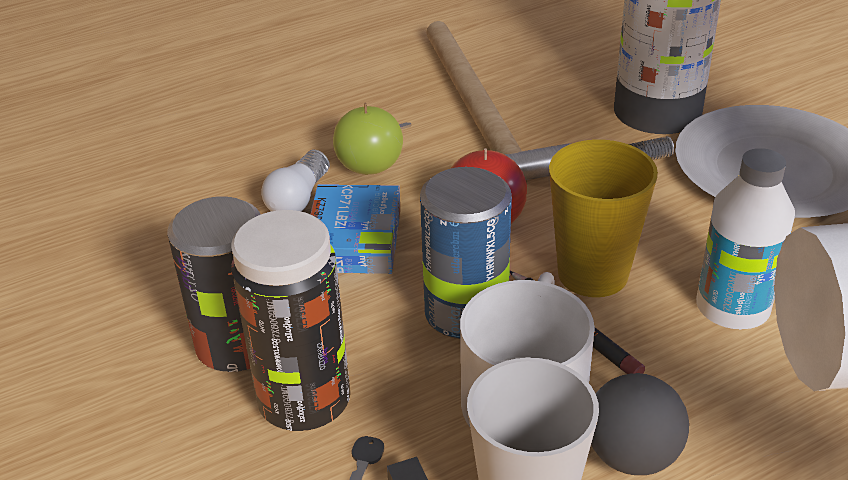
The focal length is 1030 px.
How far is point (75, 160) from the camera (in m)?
1.01
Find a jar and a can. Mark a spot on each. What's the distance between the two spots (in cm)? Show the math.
Jar: at (291, 318), depth ≈ 65.7 cm
Can: at (211, 278), depth ≈ 71.4 cm
Offset across the image ≈ 6.7 cm
Depth offset = 71.4 - 65.7 = 5.7 cm
Total distance = sqrt(offset across the image^2 + depth offset^2) = sqrt(6.7^2 + 5.7^2) = 8.8 cm
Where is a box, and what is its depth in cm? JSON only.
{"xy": [360, 225], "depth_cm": 87.0}
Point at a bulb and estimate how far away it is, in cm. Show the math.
Location: (294, 182)
Edge pixels: (288, 167), (307, 202)
Span in pixels = sqrt((307 - 288)^2 + (202 - 167)^2) = 40 px
Physical span ≈ 3.5 cm
Depth = focal length * physical span / span in pixels = 1030 * 3.5 / 40 = 90.1 cm
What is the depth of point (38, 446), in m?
0.73
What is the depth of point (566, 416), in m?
0.64
